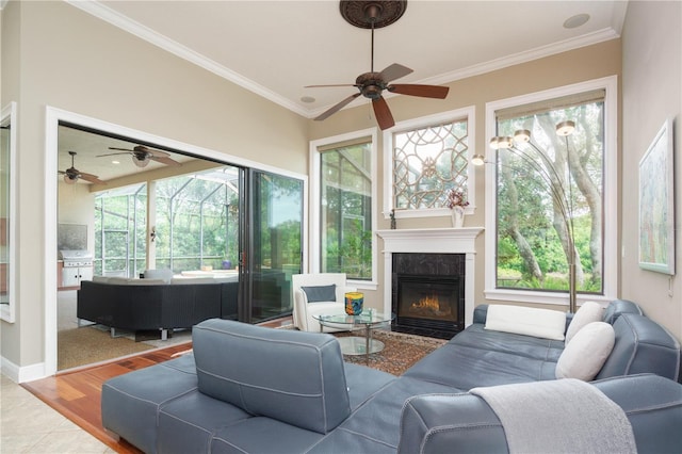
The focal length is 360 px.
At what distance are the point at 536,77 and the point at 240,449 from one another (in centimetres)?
466

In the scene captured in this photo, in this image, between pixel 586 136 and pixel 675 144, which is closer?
pixel 675 144

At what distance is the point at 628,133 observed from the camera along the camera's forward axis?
3324 mm

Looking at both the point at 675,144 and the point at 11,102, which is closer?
the point at 675,144

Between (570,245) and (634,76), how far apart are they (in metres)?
1.58

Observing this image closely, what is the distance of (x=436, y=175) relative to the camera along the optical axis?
4910 millimetres

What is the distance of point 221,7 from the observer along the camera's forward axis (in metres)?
3.38

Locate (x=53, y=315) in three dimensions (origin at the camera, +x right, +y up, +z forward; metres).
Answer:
(-2.45, -0.76, 3.06)

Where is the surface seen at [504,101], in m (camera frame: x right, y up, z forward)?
(1.98, 1.52, 4.34)

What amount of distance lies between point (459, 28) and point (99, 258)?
34.2ft

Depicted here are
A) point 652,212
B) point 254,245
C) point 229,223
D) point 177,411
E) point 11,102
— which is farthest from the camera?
point 229,223

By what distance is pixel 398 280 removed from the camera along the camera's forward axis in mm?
4965

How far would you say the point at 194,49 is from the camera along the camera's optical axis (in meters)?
4.13

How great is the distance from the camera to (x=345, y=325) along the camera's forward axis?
351cm

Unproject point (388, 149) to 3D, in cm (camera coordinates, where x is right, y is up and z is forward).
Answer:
(70, 113, 525)

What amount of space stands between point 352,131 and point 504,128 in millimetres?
2167

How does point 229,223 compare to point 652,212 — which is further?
point 229,223

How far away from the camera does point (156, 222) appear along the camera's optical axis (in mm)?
8938

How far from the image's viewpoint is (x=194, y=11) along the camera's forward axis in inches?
135

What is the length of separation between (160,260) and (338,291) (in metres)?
6.51

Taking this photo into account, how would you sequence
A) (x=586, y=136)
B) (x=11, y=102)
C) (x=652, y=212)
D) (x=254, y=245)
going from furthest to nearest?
(x=254, y=245), (x=586, y=136), (x=11, y=102), (x=652, y=212)

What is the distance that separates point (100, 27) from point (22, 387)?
3232 millimetres

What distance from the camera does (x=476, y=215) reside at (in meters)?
4.49
